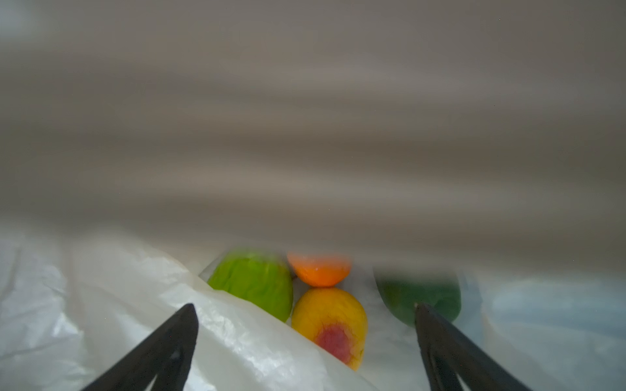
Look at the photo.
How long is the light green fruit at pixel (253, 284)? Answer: 7.9 cm
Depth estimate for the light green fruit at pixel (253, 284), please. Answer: 20.7 cm
